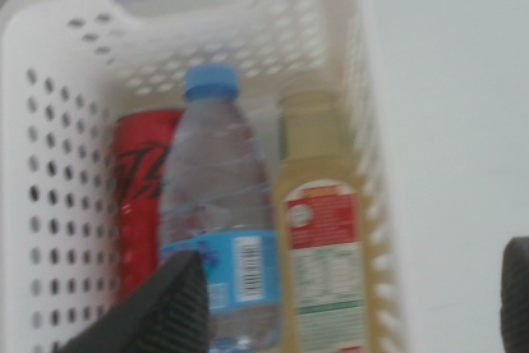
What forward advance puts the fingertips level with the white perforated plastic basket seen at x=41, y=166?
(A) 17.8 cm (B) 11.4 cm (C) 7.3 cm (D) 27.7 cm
A
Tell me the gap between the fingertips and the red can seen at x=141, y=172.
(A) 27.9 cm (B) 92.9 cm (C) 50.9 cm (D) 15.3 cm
A
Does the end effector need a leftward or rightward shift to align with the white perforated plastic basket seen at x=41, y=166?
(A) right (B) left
B
